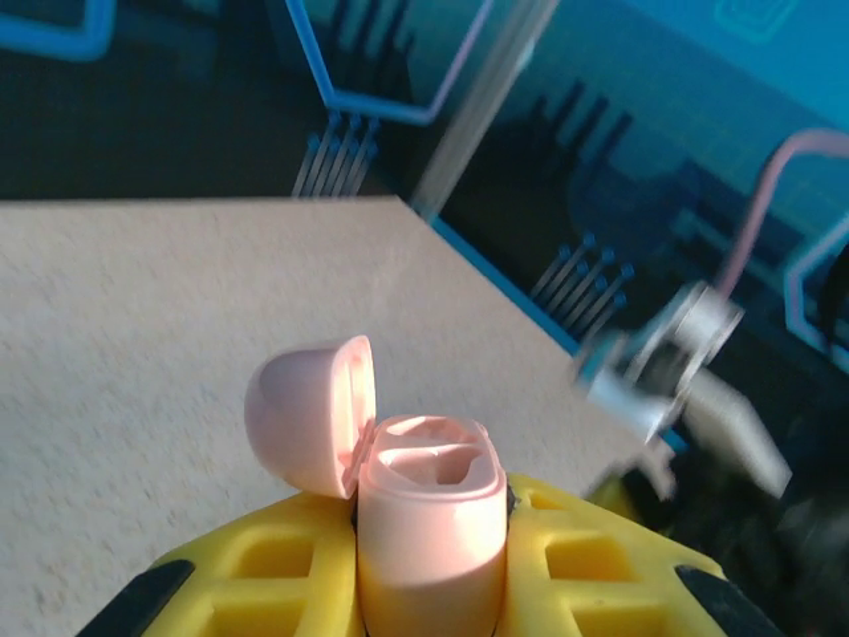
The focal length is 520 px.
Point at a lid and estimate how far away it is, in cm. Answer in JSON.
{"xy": [311, 412], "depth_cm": 6.6}
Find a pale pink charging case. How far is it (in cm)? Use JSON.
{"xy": [325, 388], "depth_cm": 6.7}
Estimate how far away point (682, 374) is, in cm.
18.6
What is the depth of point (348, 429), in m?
0.071
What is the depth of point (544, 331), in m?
0.807
